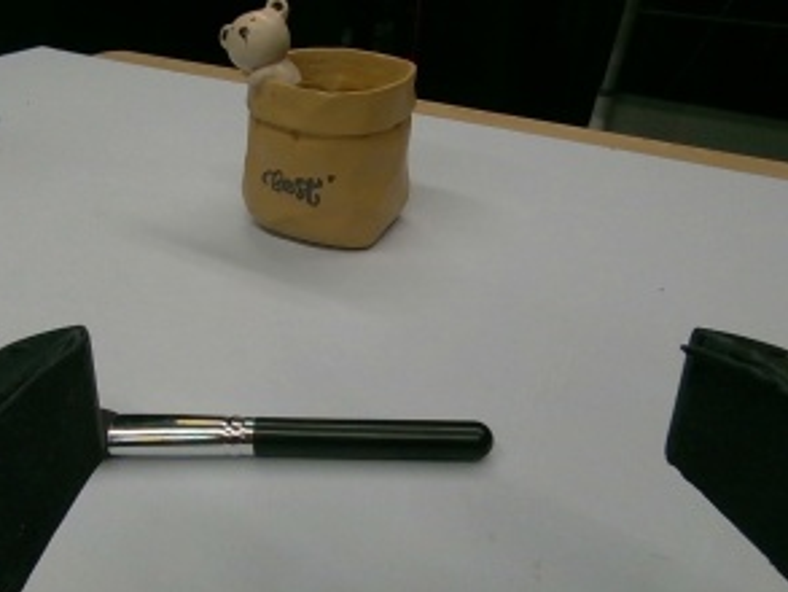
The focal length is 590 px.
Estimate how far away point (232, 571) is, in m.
0.155
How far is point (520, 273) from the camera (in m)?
0.270
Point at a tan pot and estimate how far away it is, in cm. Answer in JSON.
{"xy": [334, 149], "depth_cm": 25.4}
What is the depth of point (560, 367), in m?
0.217
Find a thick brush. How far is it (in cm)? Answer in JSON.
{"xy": [299, 439], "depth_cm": 17.9}
